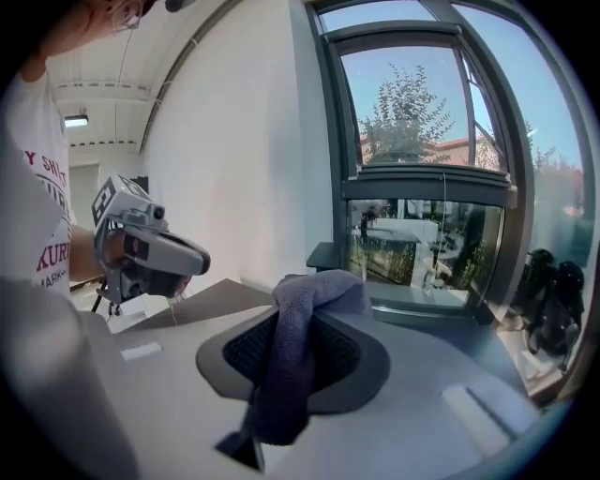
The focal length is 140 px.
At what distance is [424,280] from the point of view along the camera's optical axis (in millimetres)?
700

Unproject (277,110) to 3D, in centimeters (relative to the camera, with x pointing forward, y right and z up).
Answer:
(29.6, -5.1, 33.1)

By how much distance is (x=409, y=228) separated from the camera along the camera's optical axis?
66.2 centimetres

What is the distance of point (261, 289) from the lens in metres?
0.469

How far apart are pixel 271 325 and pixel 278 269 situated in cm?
32.3

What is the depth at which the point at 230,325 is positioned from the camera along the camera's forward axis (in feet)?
0.214

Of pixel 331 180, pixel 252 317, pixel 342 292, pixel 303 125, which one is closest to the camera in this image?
pixel 252 317

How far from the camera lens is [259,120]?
33.1 cm

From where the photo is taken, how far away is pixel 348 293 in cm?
10.0

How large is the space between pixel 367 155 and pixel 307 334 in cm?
60.7

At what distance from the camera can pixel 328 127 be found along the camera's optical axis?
44.3 cm

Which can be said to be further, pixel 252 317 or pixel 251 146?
pixel 251 146

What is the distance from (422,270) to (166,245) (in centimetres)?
110.0

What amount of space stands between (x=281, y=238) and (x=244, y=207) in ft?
0.551

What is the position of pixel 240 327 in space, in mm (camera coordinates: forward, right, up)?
(65, -30, -49)

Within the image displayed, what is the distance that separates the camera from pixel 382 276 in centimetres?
86.9

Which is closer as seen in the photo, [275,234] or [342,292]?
[342,292]

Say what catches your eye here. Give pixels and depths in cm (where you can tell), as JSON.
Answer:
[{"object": "window", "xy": [423, 121]}, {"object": "dark cloth", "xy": [314, 292], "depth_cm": 9.4}]
